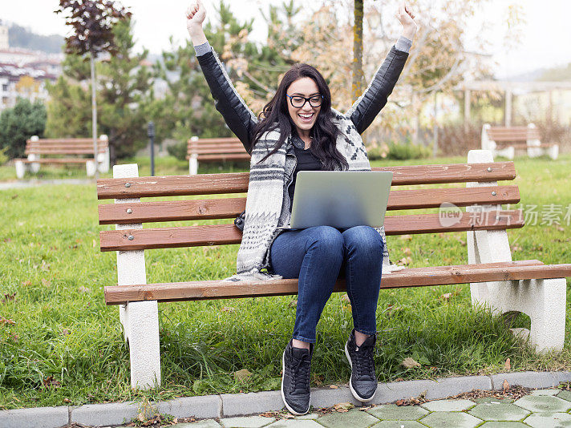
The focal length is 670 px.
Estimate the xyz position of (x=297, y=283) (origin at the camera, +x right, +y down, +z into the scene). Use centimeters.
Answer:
(6, 31, 295)

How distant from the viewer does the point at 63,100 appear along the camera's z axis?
15426 millimetres

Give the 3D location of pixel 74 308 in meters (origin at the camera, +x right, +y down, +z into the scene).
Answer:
(-1.21, 0.55, 3.86)

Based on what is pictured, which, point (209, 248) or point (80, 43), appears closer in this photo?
point (209, 248)

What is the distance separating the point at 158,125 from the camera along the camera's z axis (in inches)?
599

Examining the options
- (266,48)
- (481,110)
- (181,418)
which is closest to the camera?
(181,418)

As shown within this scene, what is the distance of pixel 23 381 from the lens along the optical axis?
115 inches

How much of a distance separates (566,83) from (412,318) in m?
22.7

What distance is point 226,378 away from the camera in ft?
9.95

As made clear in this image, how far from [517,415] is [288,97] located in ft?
5.88

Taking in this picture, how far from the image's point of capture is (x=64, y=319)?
3.72 metres

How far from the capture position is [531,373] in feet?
10.2

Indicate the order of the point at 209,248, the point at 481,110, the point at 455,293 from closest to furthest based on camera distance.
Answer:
the point at 455,293
the point at 209,248
the point at 481,110

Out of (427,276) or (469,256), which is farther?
(469,256)

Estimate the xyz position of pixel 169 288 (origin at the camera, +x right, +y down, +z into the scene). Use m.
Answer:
(-0.49, 0.32, 2.86)

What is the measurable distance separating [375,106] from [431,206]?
0.62 m

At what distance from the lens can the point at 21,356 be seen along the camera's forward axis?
307 centimetres

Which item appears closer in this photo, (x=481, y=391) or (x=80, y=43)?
(x=481, y=391)

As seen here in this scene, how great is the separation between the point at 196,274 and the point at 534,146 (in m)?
12.5

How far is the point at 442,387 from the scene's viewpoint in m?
3.01

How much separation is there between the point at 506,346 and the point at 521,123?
17746 millimetres

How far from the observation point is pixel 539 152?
659 inches

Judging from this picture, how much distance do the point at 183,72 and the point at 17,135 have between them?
16.1 ft
